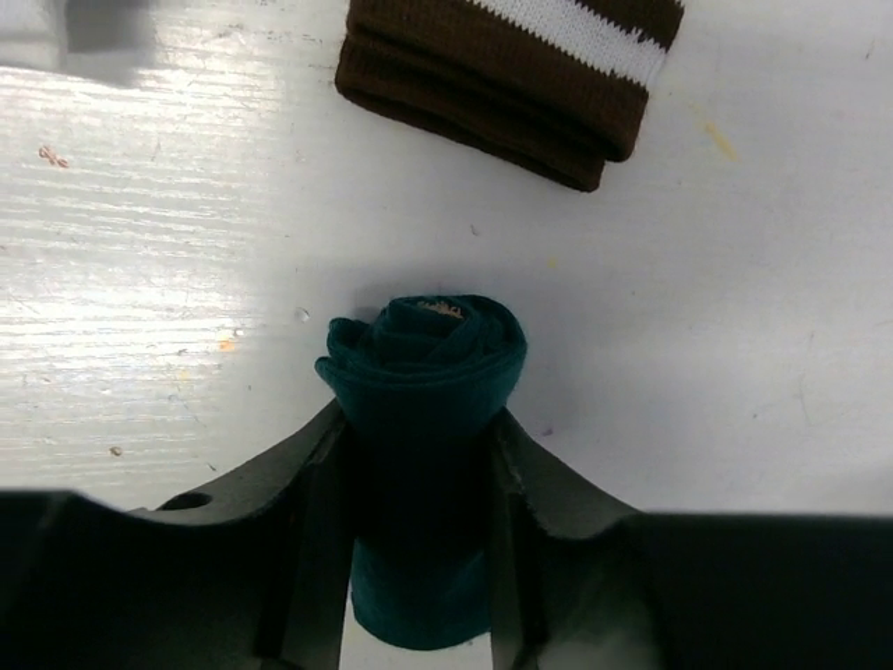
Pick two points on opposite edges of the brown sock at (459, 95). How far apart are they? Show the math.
True size ~ 7.0 cm
Endpoints: (345, 95), (646, 95)
Size in pixels = 646 - 345 = 301 px
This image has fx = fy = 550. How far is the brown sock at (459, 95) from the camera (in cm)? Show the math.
Distance from the camera = focal length * true size / size in pixels = 550 * 7.0 / 301 = 12.8 cm
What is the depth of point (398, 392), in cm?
11.2
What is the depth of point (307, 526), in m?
0.081
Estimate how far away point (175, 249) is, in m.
0.132
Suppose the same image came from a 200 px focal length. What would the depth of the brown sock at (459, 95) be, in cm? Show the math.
Distance from the camera = focal length * true size / size in pixels = 200 * 7.0 / 301 = 4.7 cm
